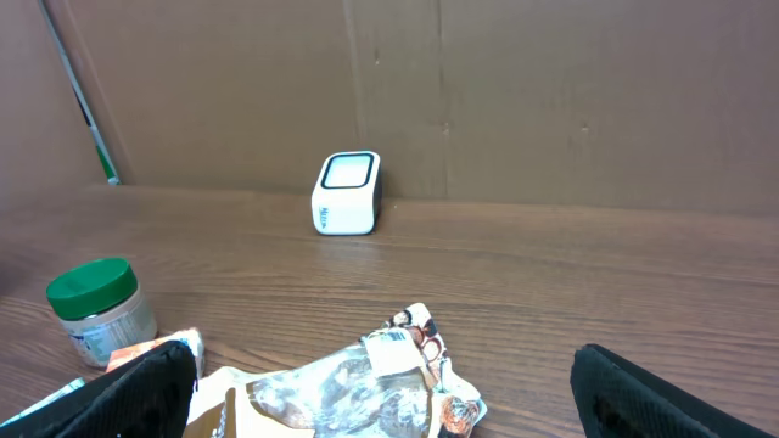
Moving forward 7 centimetres along where it's aimed, does the hand stay short of the white printed label near (393, 352)? Write 1 for yes and 0 for no.
1
how far ahead along the gripper direction is the green lid
Use centimeters.
21.5
how far left-right is the green lid relative to the hand
Use centimeters.
left by 25.4
